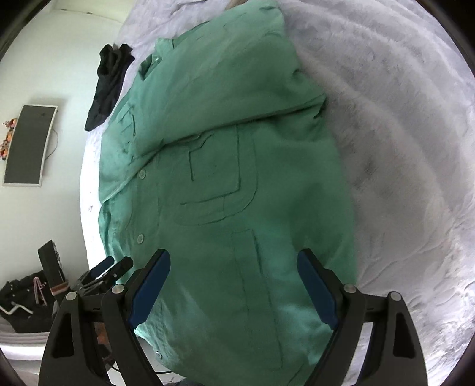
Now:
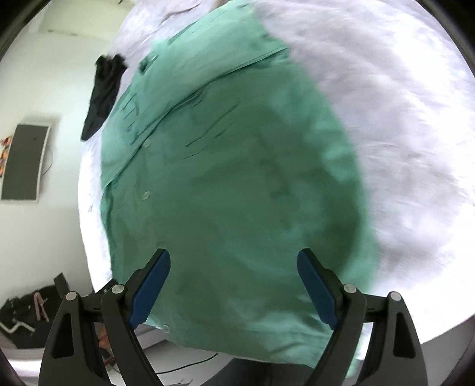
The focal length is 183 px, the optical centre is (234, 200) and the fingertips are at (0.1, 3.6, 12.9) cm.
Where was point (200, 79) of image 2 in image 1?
[201, 118]
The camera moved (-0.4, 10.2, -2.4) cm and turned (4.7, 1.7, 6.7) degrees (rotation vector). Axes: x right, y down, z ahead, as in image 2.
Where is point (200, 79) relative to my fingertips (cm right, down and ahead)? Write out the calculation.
In image 1: (201, 118)
Lens distortion: too large to triangulate
Estimated depth ≈ 21.7 cm
Right of the camera ≈ -4.7 cm
Down from the camera ≈ -17.3 cm
Offset = (right, down, depth) - fingertips = (-4.7, -17.3, 21.7) - (0.1, 3.6, 12.9) = (-4.8, -20.9, 8.8) cm
Is that point where the fingertips would close? no
